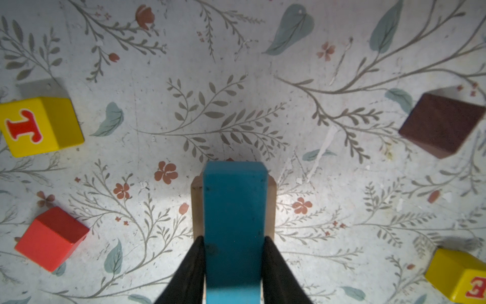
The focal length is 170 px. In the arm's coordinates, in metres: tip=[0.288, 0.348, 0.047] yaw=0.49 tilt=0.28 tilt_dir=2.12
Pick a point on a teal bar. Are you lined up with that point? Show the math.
Teal bar: pixel (240, 226)
Going straight down, the gripper lands at: (232, 245)
Offset right in the image ≈ 0.004 m
Offset up in the image ≈ 0.020 m
Image right, in the arm's axes = (cos(yaw), sin(yaw)) = (cos(0.49), sin(0.49)) = (0.882, 0.471)
Image up, in the arm's axes = (-sin(yaw), cos(yaw)) = (-0.471, 0.882)
Move = offset right × image right + offset up × image up = 0.004 × (0.882, 0.471) + 0.020 × (-0.471, 0.882) = (-0.006, 0.020) m
Goal = tip + move = (0.288, 0.348) + (-0.006, 0.020) = (0.282, 0.368) m
Length of the move = √((-0.006)² + 0.020²) = 0.021 m
Lined up (within 0.02 m)? 0.021 ≥ 0.02, so no
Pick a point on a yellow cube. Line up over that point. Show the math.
Yellow cube: pixel (39, 126)
Going straight down, the gripper lands at: (232, 245)
Offset right in the image ≈ -0.112 m
Offset up in the image ≈ 0.061 m
Image right, in the arm's axes = (cos(yaw), sin(yaw)) = (cos(0.49), sin(0.49)) = (0.882, 0.471)
Image up, in the arm's axes = (-sin(yaw), cos(yaw)) = (-0.471, 0.882)
Move = offset right × image right + offset up × image up = -0.112 × (0.882, 0.471) + 0.061 × (-0.471, 0.882) = (-0.128, 0.001) m
Goal = tip + move = (0.288, 0.348) + (-0.128, 0.001) = (0.160, 0.349) m
Length of the move = √((-0.128)² + 0.001²) = 0.128 m
Lined up already (within 0.02 m)? 0.128 ≥ 0.02, so no
